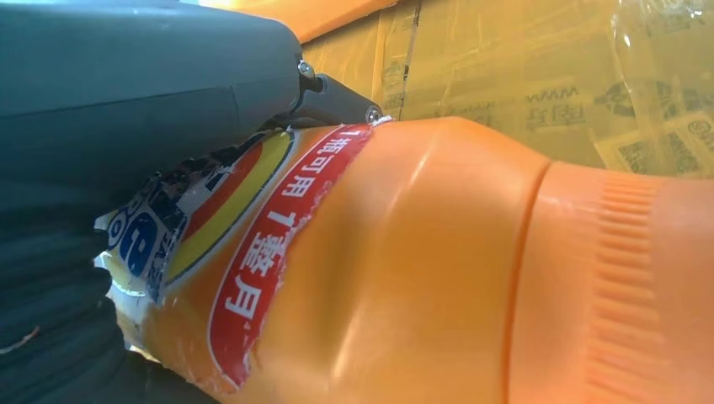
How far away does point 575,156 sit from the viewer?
14.5cm

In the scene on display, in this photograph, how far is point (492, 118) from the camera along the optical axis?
0.174 m

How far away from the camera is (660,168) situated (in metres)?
0.129
